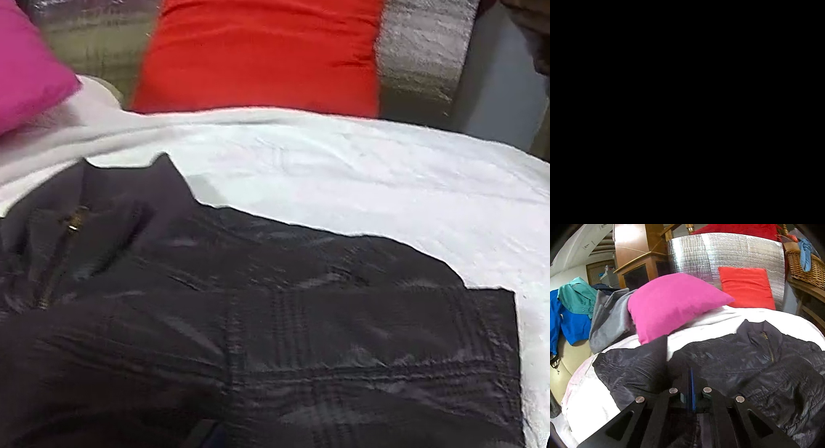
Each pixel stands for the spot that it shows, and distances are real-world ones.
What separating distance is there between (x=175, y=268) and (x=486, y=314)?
0.19m

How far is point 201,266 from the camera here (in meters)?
0.28

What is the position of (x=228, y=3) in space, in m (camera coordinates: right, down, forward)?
(-0.100, -0.383, 0.712)

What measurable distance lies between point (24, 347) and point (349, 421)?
0.18 meters

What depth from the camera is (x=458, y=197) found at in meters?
0.42

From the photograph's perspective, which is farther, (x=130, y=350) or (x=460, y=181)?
(x=460, y=181)

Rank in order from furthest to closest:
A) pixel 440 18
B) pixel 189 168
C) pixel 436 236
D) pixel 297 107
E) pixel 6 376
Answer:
pixel 440 18, pixel 297 107, pixel 189 168, pixel 436 236, pixel 6 376

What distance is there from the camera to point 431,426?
0.534 ft

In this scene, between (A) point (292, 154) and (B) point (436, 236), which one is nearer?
(B) point (436, 236)

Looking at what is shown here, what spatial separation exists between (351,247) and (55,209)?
0.775ft

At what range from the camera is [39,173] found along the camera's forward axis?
44.8cm

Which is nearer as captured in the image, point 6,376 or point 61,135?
point 6,376

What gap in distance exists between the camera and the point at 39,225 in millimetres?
311

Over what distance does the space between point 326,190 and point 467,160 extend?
0.704ft

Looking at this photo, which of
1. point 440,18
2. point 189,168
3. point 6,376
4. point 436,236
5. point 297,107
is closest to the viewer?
point 6,376

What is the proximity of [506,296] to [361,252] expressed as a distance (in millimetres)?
95

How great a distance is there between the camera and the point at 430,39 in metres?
0.80

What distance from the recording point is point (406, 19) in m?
0.79

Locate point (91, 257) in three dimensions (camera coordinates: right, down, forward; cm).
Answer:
(-12.4, 1.7, 28.2)

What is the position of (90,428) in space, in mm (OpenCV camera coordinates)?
(-89, 86, 176)

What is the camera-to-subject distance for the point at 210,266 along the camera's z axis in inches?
10.78

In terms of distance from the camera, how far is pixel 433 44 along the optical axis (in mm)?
805

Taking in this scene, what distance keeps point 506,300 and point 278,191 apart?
228 millimetres
